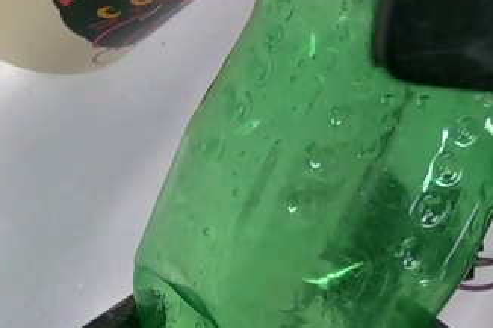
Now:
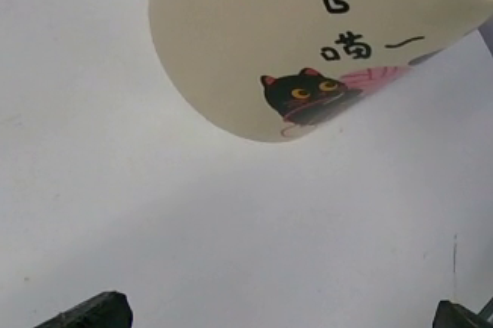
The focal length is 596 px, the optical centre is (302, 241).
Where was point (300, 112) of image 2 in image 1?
[112, 34]
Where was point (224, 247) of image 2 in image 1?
[55, 211]
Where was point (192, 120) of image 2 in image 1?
out of view
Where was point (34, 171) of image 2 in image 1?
out of view
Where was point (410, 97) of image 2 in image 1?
out of view
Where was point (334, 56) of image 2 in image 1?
out of view
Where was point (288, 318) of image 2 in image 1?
hidden
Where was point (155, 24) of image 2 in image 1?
out of view
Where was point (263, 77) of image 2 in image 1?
out of view
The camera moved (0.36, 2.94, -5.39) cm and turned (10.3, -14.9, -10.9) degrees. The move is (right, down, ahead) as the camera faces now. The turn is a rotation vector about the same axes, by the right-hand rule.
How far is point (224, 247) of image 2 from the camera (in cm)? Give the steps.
Match in image 1: (55, 211)
Lens distortion: small
Corrected for the turn = (55, 211) rotated by (-10.3, 14.9, 10.9) degrees = (221, 288)
Shift in y = 288 - 247 = 41 px
Pixels from centre = 288 - 241 = 47 px
Depth = (focal length · move down - pixels from centre · move ahead) / shift = (596 · 2.94 - 47 · (-5.39)) / 41 = (1752.24 - (-253.33)) / 41 = 2005.57 / 41 = 48.9 cm
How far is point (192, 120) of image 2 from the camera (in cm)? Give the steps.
Match in image 1: out of view, so can't triangulate
Estimated depth ≈ 49.8 cm
